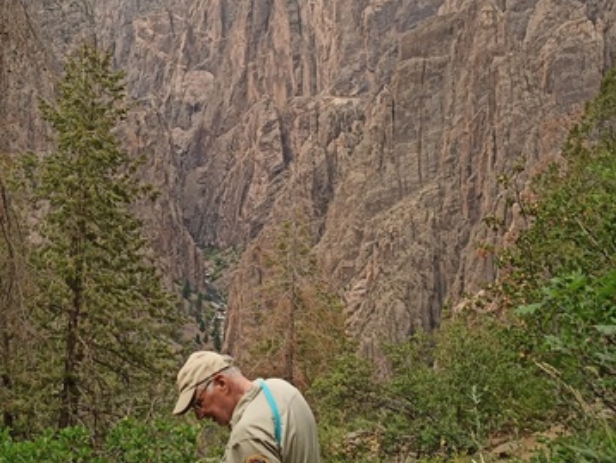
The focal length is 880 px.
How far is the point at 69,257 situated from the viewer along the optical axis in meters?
15.7

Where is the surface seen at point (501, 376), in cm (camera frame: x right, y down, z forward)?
(248, 188, 1178)

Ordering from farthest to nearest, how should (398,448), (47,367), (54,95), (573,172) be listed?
(573,172), (47,367), (398,448), (54,95)

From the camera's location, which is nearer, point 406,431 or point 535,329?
point 535,329

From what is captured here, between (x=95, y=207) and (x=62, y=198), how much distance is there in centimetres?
62

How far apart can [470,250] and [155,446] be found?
66.3 metres

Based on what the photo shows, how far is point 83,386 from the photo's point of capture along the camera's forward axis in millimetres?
15862

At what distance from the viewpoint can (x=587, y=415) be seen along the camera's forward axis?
9.52 feet

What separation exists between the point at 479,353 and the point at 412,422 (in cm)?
246

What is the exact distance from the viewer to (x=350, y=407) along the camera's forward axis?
1968cm

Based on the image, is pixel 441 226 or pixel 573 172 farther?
pixel 441 226

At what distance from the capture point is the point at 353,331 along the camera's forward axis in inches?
2701

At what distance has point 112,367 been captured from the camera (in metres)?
16.5

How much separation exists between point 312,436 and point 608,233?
445 centimetres

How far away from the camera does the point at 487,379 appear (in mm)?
13233

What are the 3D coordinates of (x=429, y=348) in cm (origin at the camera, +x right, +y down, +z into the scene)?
(317, 311, 2391)

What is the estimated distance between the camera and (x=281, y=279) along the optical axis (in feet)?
107

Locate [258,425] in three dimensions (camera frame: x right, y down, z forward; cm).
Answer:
(-18, 70, 319)

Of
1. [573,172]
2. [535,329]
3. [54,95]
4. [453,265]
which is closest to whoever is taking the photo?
[54,95]

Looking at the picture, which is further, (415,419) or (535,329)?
(415,419)

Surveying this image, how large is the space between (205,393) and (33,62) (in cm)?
304

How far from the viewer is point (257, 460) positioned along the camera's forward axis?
3144 mm

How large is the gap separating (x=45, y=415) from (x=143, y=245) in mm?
3867
